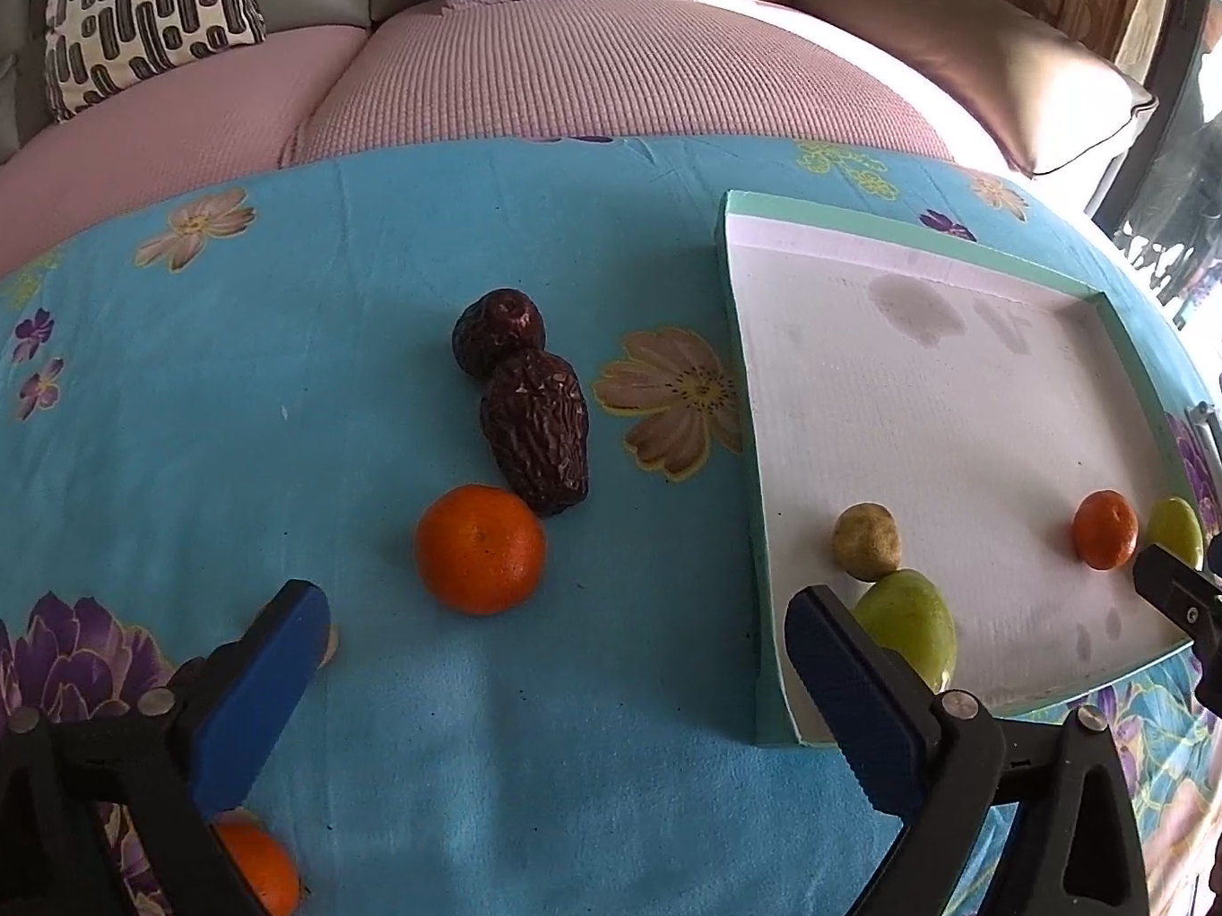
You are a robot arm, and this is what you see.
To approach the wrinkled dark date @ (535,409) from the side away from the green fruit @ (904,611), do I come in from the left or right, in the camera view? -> left
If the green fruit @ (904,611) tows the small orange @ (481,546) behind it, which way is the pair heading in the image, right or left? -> right
